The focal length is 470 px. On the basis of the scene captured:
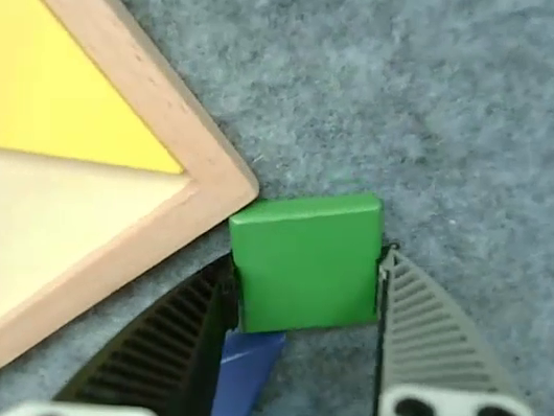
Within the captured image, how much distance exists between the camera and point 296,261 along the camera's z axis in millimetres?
110

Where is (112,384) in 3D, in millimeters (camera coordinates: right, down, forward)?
(-29, 31, 83)

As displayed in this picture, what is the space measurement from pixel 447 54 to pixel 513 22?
0.045 feet

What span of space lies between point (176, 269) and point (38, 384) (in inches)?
2.47

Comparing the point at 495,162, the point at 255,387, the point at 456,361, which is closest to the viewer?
the point at 456,361

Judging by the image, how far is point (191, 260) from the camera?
0.122m

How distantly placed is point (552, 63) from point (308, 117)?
5.1 cm

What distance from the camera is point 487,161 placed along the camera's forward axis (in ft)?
0.357

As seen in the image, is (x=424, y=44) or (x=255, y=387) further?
(x=255, y=387)

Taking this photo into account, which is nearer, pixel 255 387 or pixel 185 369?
pixel 185 369

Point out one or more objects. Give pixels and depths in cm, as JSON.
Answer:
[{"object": "square wooden tray", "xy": [210, 174], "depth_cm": 10.1}, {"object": "yellow triangle", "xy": [27, 73], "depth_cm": 9.2}, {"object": "green square", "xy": [304, 252], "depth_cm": 10.9}, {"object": "carpet", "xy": [436, 73], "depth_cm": 10.0}]

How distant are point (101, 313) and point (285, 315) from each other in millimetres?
52

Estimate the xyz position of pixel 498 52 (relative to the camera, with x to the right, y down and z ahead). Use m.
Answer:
(0.045, -0.032, 0.098)

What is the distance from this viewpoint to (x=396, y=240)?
0.118 metres

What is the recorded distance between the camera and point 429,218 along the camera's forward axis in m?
0.116

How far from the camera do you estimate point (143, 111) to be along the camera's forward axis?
0.095m

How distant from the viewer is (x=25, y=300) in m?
0.124

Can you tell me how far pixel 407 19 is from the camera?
9.5 centimetres
